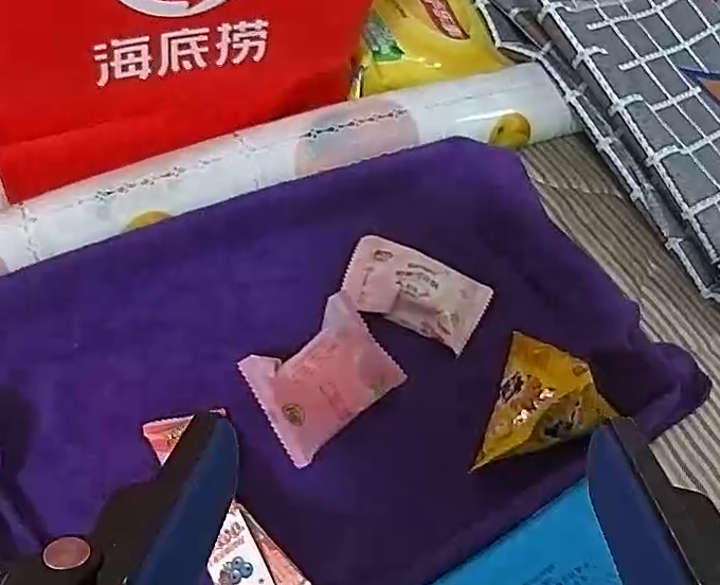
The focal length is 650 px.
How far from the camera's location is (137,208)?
0.31 meters

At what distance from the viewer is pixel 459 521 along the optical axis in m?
0.28

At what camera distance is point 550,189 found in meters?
0.44

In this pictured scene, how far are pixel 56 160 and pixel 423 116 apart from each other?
0.724 feet

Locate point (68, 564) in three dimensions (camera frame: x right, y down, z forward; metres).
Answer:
(-0.038, 0.035, 0.073)

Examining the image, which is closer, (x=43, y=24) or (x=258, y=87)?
(x=43, y=24)

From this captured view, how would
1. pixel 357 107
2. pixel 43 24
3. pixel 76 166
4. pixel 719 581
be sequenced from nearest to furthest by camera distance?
1. pixel 719 581
2. pixel 43 24
3. pixel 76 166
4. pixel 357 107

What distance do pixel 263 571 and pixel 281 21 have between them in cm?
27.3

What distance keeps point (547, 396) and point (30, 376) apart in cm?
24.3

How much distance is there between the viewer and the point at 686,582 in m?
0.07

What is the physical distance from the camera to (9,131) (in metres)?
0.31

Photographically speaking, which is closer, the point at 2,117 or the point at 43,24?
the point at 43,24

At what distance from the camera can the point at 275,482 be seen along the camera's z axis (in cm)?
28.2

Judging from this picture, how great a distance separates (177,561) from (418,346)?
0.845 feet

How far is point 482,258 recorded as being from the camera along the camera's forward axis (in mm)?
373

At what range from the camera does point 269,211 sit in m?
0.35

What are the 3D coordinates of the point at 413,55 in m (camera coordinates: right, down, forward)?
(0.036, -0.165, 0.432)

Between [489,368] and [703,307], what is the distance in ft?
0.57

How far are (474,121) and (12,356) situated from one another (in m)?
0.31

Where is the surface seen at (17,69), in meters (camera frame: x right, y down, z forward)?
(-0.173, -0.108, 0.280)

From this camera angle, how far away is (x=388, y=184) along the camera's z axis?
0.38 metres

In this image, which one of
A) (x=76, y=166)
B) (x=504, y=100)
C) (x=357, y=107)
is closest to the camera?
(x=76, y=166)
